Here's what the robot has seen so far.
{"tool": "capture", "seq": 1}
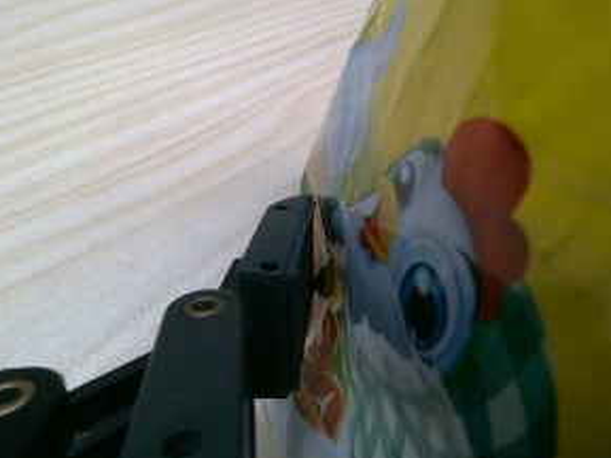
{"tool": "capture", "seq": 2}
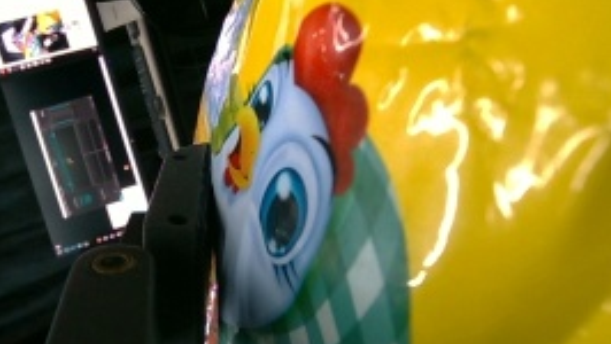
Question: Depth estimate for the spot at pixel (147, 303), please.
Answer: Maybe 0.069 metres.

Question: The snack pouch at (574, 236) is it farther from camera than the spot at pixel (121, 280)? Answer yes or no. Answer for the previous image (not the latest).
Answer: No.

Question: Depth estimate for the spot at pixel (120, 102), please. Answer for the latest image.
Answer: About 1.666 metres from the camera.

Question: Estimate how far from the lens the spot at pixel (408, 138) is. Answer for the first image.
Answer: Close to 0.071 metres.

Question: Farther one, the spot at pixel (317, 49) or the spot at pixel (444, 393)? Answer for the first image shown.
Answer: The spot at pixel (317, 49) is more distant.

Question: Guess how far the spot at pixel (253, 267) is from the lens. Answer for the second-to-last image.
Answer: About 0.084 metres.

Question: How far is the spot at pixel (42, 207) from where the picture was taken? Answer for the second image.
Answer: It's about 1.661 metres away.

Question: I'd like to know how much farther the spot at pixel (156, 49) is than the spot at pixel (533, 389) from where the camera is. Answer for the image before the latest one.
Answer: The spot at pixel (156, 49) is 0.152 metres farther back.

